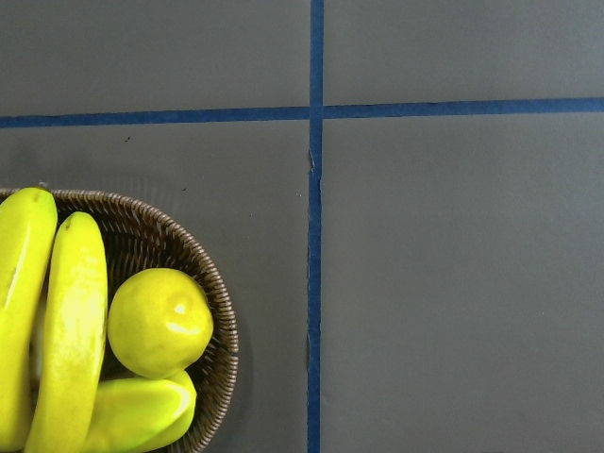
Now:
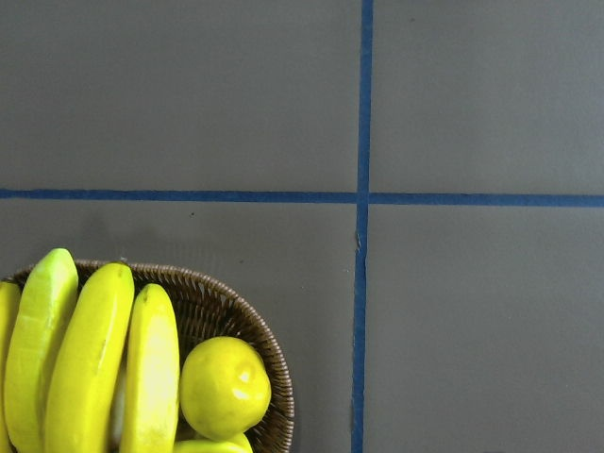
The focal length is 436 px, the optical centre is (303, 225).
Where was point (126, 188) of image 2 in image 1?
[56, 112]
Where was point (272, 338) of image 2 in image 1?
[212, 266]
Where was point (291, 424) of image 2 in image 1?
[235, 359]
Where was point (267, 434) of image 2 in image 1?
[213, 373]
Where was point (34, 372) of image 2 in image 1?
out of view
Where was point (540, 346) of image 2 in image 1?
[514, 272]
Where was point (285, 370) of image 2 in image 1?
[227, 301]
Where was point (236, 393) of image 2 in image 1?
[168, 325]
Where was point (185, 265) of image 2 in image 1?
[123, 195]
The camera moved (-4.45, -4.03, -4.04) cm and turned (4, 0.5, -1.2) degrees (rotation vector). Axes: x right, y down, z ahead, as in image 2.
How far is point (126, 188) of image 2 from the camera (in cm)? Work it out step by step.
Match in image 1: (56, 112)
Lens distortion: small
Corrected for the turn = (56, 112) rotated by (-4, -0.5, 1.2) degrees = (57, 138)
Disparity in x = 57 - 126 = -69 px
Pixels from centre = 57 - 303 = -246 px
Depth = (focal length × move right - pixels from centre × move ahead) / disparity = (436 × (-4.45) - (-246) × (-4.04)) / (-69) = (-1940.2 - 993.84) / (-69) = -2934.04 / (-69) = 42.5 cm
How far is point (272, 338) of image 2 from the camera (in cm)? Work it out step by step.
Match in image 1: (212, 266)
Lens distortion: small
Corrected for the turn = (212, 266) rotated by (-4, -0.5, 1.2) degrees = (206, 295)
Disparity in x = 206 - 272 = -66 px
Pixels from centre = 206 - 303 = -97 px
Depth = (focal length × move right - pixels from centre × move ahead) / disparity = (436 × (-4.45) - (-97) × (-4.04)) / (-66) = (-1940.2 - 391.88) / (-66) = -2332.08 / (-66) = 35.3 cm
